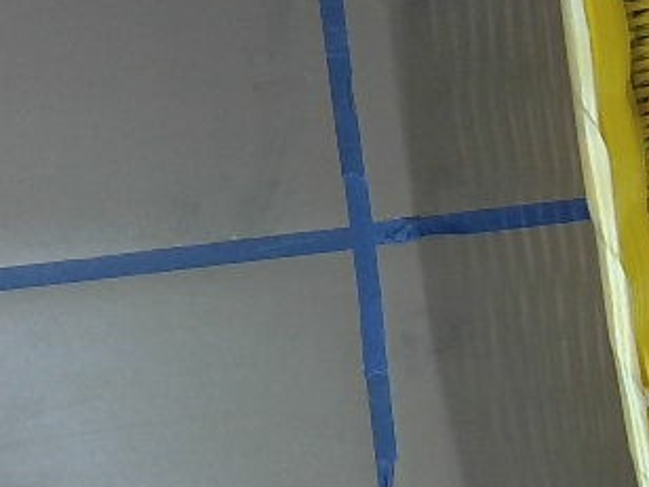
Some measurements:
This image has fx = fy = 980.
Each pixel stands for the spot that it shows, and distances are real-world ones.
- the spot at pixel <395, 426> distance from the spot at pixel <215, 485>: 8.5 cm.
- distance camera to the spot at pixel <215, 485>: 43.4 cm.
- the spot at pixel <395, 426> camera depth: 42.8 cm.
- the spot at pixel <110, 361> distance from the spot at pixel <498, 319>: 17.0 cm.
